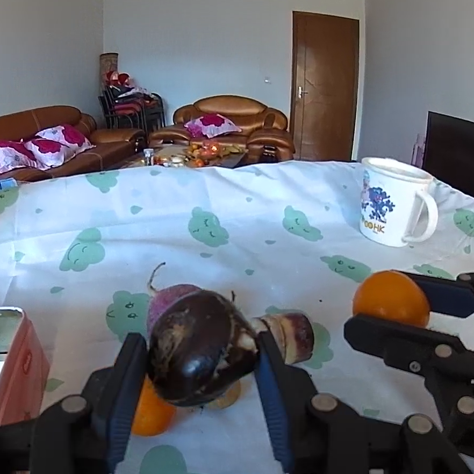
Operator: Set the gripper width for the dark purple-brown fruit seen at (203, 347): how wide is it?
Robot: 0.038 m.
Operator: Work out how far the white mug is from the camera's viewpoint.
Robot: 0.333 m.
Operator: From the camera, how far is the dark purple-brown fruit seen at (203, 347)?
Robot: 0.102 m.
